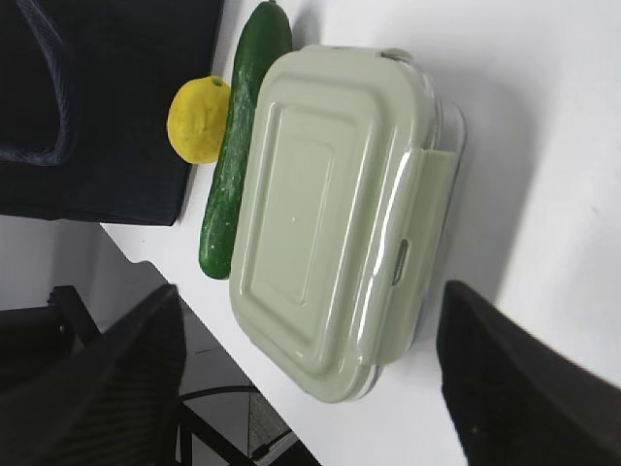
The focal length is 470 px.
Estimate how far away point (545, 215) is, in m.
0.185
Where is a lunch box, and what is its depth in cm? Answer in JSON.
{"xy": [321, 214], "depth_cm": 19.8}
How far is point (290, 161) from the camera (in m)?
0.214
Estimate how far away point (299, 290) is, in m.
0.209
